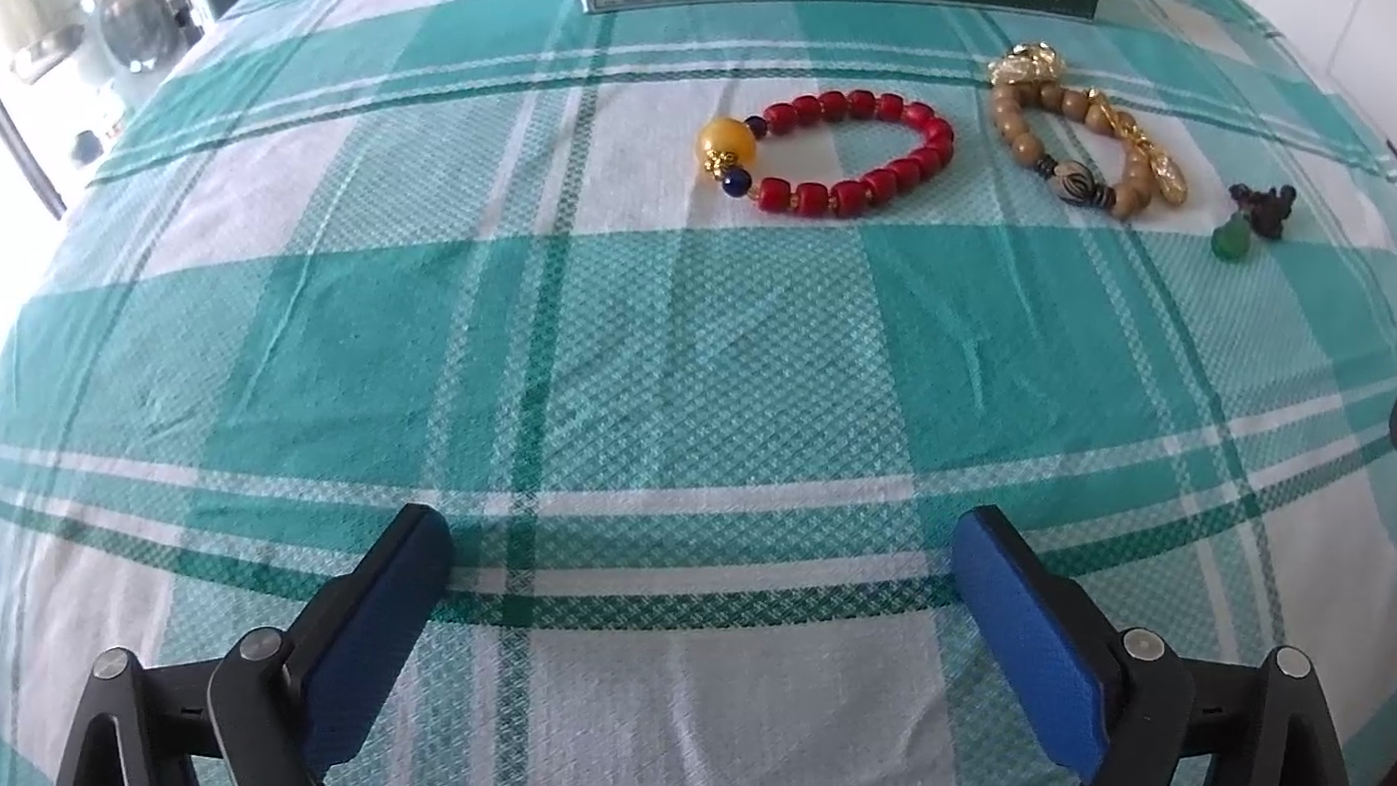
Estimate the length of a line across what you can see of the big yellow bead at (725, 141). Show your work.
Physical size ≈ 1.6 cm
Edges: (695, 144), (755, 140)
Size in the image = √((755 − 695)² + (144 − 140)²) = 60 px
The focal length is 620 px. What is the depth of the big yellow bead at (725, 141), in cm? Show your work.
Depth = focal length × physical size / size in the image = 620 × 1.6 / 60 = 16.5 cm
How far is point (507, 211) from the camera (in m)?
0.165
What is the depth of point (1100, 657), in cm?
6.0
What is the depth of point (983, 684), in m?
0.093
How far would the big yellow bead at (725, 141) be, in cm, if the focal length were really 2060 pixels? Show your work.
Depth = focal length × physical size / size in the image = 2060 × 1.6 / 60 = 54.9 cm
